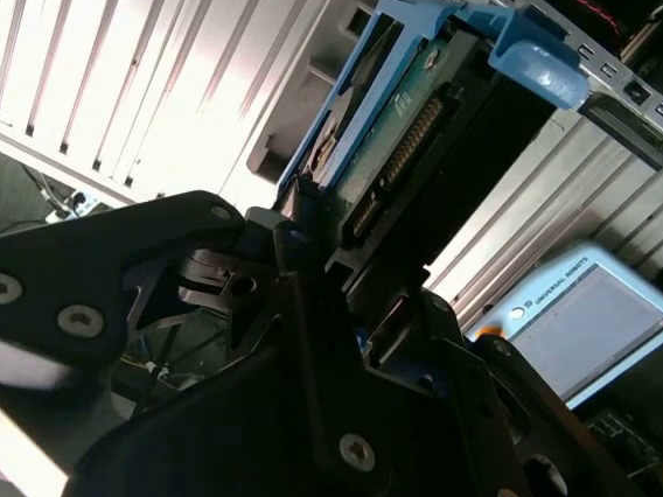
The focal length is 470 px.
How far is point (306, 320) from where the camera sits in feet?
0.279

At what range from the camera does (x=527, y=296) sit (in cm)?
58.2

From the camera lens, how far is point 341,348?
83 mm

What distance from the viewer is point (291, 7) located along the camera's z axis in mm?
456

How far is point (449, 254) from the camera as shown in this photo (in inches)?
23.48

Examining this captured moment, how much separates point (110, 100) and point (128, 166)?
76 mm

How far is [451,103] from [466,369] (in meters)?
0.060

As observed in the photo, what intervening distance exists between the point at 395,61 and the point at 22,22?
0.492 meters

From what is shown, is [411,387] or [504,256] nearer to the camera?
[411,387]

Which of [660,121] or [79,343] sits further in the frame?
[660,121]

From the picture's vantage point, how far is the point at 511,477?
0.245 ft

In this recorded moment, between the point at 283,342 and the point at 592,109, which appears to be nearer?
the point at 283,342

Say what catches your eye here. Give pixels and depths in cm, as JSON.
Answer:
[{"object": "disk", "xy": [398, 118], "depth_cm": 12.9}]

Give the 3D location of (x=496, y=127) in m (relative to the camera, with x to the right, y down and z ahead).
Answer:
(0.038, -0.028, 0.109)

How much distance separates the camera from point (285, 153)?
0.520 m

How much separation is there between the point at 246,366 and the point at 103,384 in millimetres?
22

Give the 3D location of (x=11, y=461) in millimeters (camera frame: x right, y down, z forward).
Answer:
(-45, 30, 62)

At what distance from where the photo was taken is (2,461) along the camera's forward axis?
6.3cm
